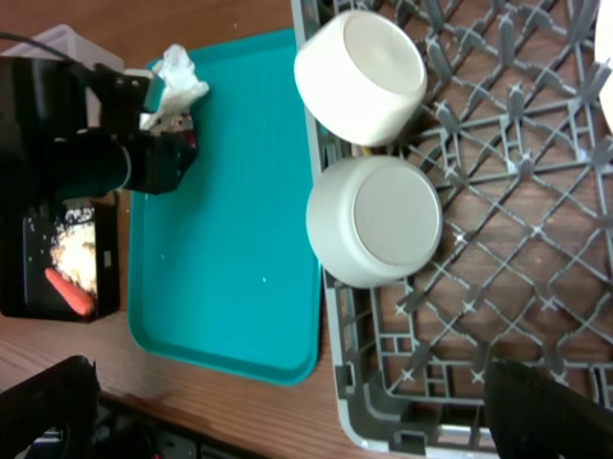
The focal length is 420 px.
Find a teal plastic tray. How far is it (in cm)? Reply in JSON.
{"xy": [224, 268], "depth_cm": 53.3}
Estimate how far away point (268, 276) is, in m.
0.501
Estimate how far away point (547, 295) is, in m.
0.319
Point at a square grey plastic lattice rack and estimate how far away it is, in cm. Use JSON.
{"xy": [570, 233], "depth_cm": 35.2}
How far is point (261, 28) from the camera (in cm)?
51.5
